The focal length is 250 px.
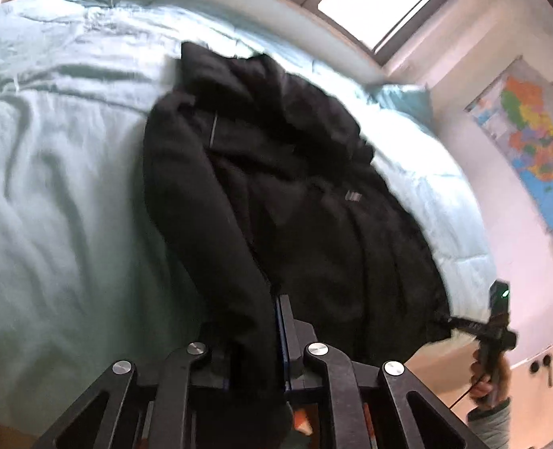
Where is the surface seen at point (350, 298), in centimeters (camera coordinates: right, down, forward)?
(6.9, 6.7, 21.2)

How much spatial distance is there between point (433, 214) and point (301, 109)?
2.151 feet

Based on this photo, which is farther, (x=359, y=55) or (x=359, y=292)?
(x=359, y=55)

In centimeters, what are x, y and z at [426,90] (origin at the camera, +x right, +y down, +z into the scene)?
(83.1, -73.7, 101.6)

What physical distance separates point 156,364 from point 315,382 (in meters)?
0.054

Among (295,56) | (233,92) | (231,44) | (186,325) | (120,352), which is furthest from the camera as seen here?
(295,56)

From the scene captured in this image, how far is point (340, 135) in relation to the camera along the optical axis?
1.205 feet

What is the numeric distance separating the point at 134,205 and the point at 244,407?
0.508 ft

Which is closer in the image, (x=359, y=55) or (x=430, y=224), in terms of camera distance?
(x=430, y=224)

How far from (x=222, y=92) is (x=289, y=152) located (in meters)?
0.123

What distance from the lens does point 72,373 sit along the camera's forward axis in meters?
0.080

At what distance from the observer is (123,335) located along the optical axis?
0.112 meters

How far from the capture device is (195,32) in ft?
1.693

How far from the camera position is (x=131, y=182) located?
0.172 meters

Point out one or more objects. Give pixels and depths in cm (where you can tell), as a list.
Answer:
- coloured map (538,139)
- large black jacket (286,171): 28.6 cm
- pale green duvet (47,163)

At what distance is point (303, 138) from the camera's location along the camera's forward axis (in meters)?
0.340

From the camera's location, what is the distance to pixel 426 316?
27.6cm

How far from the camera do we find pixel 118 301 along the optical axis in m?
0.121
